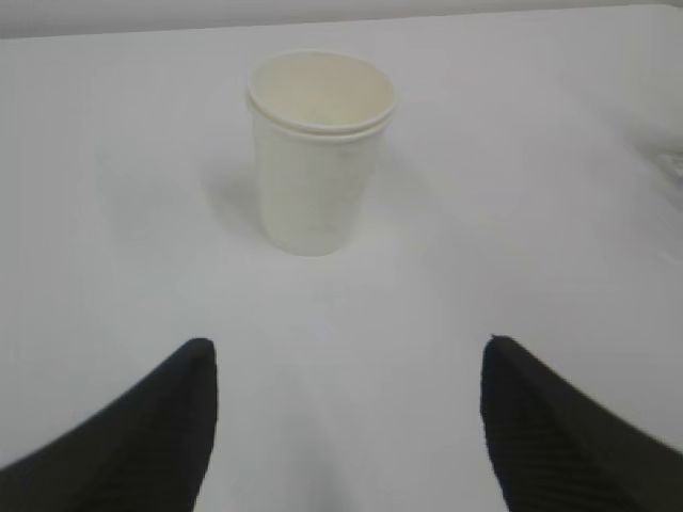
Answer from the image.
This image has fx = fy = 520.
Q1. Estimate the true distance between the paper cup at x=320, y=149 and the point at x=370, y=198.
A. 66 millimetres
B. 103 millimetres
A1. B. 103 millimetres

Q2. Estimate the true distance between the point at x=164, y=76 and the point at x=423, y=269.
A. 253 millimetres
B. 163 millimetres
A2. A. 253 millimetres

Q3. Estimate the true distance between the point at x=96, y=362 and the point at x=140, y=478.
A. 52 millimetres
B. 30 millimetres
C. 90 millimetres
D. 155 millimetres
A3. D. 155 millimetres

Q4. Estimate the true distance between the point at x=433, y=102 and the point at x=48, y=309.
A. 506 millimetres
B. 312 millimetres
C. 821 millimetres
D. 1333 millimetres
A4. B. 312 millimetres

Q5. Find how much deeper the point at x=423, y=269 is than the paper cup at x=320, y=149 in this image.
A. 118 millimetres
B. 58 millimetres
A5. B. 58 millimetres

Q6. Is the point at x=48, y=309 more remote from the camera than the point at x=140, y=478?
A. Yes
B. No
A6. A. Yes

Q7. How far does the camera sit from the point at x=370, y=198?
A. 321 millimetres
B. 196 millimetres
A7. A. 321 millimetres

